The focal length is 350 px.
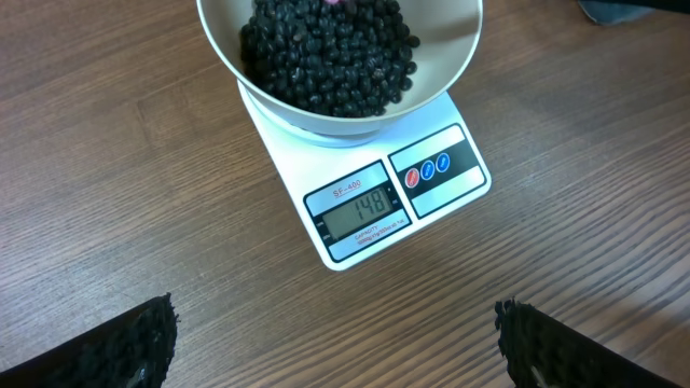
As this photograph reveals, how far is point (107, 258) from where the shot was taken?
0.833 ft

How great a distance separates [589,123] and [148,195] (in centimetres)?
39.1

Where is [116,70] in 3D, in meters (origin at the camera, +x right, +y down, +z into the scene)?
(-0.187, -0.101, 0.283)

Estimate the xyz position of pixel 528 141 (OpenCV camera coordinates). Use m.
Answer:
(0.165, -0.048, 0.314)

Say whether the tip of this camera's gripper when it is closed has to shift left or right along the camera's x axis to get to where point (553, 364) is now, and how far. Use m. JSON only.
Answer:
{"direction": "right", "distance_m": 0.047}

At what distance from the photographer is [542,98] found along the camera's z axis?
32.5 centimetres

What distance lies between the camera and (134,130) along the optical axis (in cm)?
27.5

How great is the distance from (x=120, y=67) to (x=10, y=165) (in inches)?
4.27

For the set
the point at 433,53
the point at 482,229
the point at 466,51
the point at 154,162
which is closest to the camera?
the point at 466,51

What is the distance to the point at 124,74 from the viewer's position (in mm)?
283

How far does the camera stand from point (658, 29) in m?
0.358

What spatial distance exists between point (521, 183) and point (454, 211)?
0.068 meters

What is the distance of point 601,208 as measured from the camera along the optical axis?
310 millimetres

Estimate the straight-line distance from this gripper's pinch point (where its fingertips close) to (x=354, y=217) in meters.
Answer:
0.169

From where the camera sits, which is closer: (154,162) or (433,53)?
(433,53)

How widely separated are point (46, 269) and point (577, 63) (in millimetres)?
485

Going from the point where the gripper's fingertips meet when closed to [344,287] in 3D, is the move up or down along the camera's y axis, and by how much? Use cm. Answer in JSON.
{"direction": "down", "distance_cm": 3.8}

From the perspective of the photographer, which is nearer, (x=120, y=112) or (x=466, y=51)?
(x=466, y=51)

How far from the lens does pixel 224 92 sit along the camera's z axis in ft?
0.951

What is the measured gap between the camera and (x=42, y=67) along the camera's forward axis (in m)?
0.276

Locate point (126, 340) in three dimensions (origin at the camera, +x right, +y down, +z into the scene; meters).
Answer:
(-0.047, 0.031, 0.074)

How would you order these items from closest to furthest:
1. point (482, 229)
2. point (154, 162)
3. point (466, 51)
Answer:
point (466, 51) < point (154, 162) < point (482, 229)

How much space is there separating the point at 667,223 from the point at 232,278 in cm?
38.4

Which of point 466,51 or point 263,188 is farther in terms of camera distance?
point 263,188

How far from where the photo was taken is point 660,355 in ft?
0.953

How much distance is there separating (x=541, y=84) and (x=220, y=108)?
0.961 feet

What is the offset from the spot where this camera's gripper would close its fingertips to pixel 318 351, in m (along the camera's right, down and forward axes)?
(-0.020, 0.083, 0.163)
